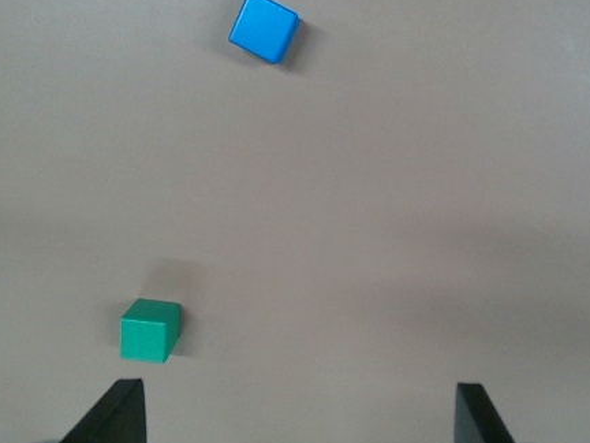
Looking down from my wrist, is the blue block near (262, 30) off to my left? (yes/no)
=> yes
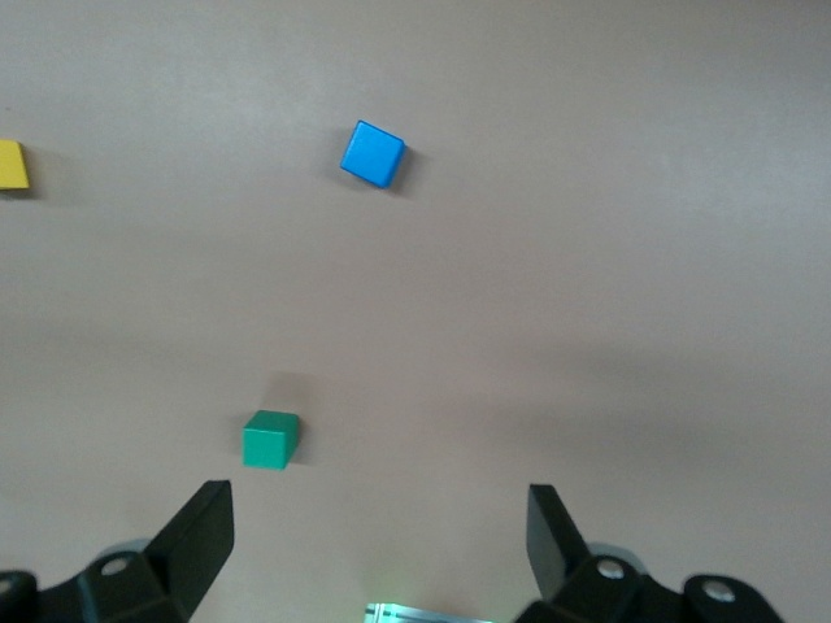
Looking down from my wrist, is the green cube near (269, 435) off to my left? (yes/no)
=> yes
